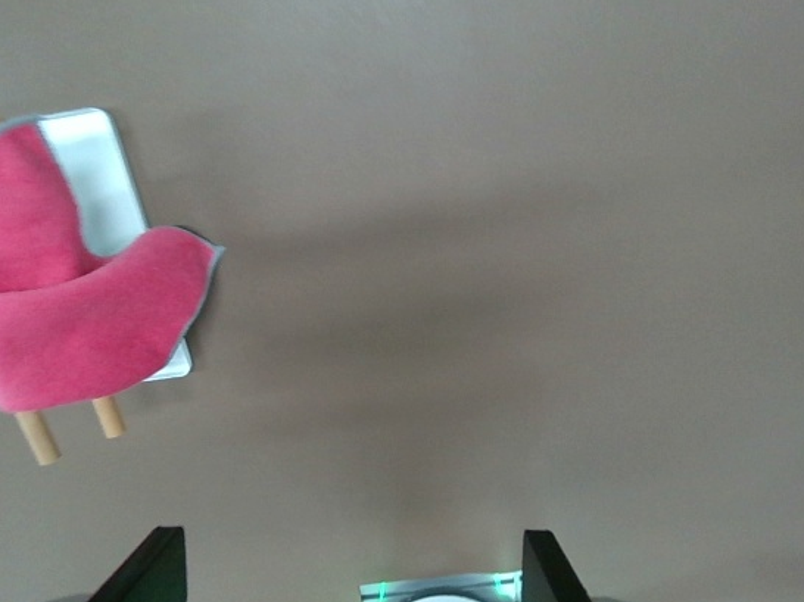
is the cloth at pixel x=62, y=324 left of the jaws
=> Yep.
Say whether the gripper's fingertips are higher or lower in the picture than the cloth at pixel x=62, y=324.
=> Lower.
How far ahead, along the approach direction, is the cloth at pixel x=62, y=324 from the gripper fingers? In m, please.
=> 0.240 m.
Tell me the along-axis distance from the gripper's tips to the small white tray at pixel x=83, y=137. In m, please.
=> 0.315 m.
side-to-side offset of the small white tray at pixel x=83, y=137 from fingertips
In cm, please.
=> Left by 24.3 cm.
